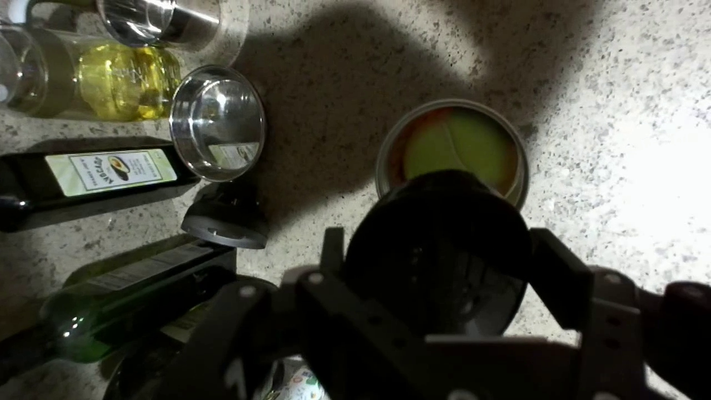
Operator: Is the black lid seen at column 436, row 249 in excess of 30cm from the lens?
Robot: No.
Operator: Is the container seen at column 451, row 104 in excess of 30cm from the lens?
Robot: No.
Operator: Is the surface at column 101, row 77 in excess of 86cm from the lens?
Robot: No.
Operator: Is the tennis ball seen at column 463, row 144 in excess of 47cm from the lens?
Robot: No.
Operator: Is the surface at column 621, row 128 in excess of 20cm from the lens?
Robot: Yes.
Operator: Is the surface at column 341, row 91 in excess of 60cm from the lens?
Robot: No.
